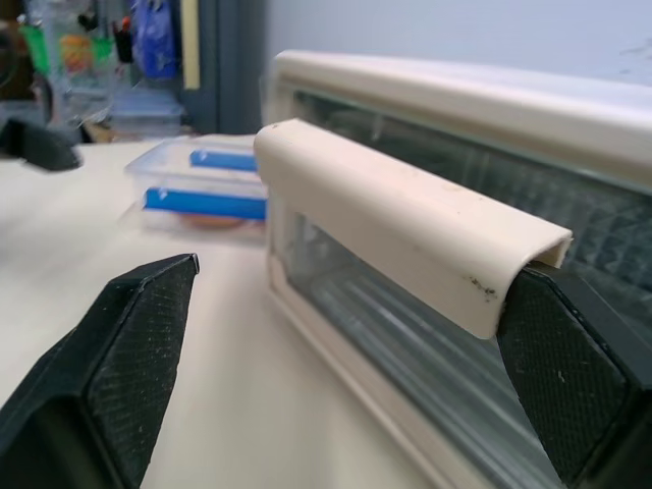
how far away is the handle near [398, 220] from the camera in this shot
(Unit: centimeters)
10.6 cm

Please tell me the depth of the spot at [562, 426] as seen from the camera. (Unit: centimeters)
6.8 cm

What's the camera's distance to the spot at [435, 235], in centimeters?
9.5 cm

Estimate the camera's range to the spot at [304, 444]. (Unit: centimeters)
21.8 cm

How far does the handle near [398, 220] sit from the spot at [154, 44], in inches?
44.2 in

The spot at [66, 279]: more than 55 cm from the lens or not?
No

